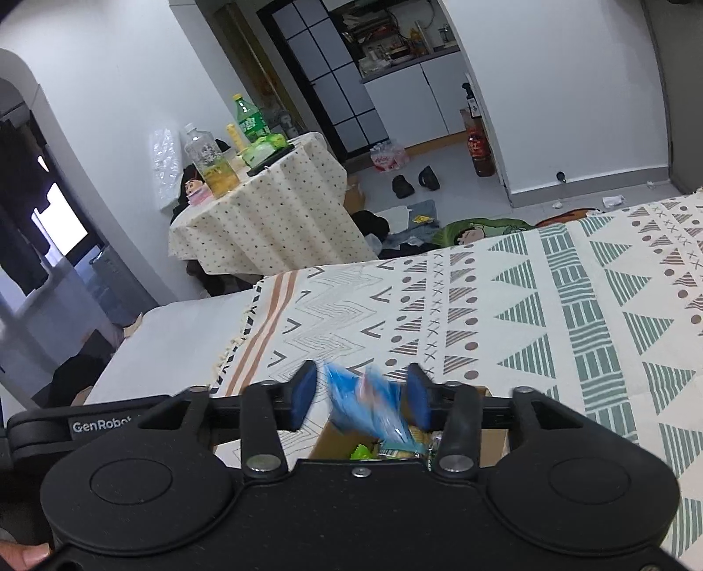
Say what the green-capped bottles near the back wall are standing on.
A cloth-covered table

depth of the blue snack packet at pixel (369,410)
12.6 centimeters

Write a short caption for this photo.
Gripper holding a packet over a box indoors

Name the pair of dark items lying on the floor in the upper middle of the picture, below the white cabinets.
They look like a pair of black shoes or slippers.

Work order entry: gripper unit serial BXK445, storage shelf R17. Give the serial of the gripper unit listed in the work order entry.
The gripper unit's serial is BXK445.

